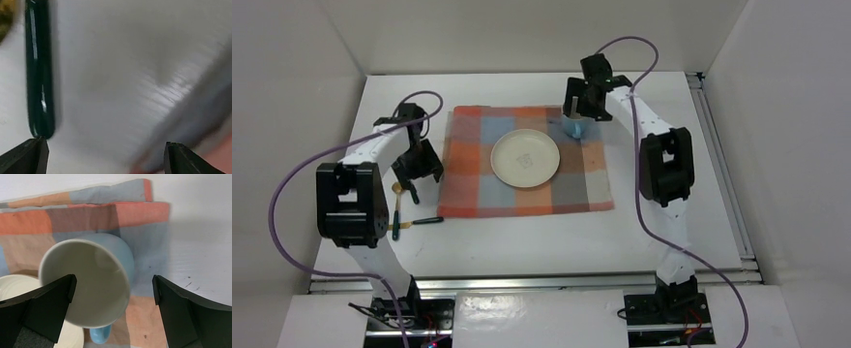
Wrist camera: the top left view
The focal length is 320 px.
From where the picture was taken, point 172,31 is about 14.8 centimetres away.
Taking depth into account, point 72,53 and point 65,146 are 6.4 centimetres apart.
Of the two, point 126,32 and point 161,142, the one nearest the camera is point 126,32.
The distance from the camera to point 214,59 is 15.4 centimetres.
